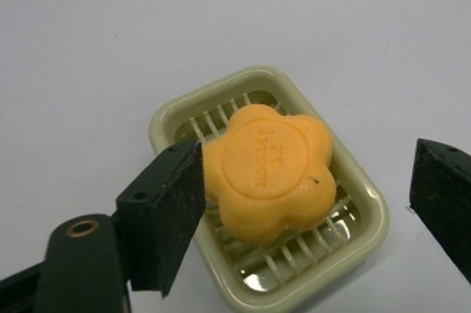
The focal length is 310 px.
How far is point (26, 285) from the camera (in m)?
0.06
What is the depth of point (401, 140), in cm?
19.8
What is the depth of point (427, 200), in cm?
8.9
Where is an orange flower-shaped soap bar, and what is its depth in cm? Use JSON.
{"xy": [269, 179], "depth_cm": 12.7}
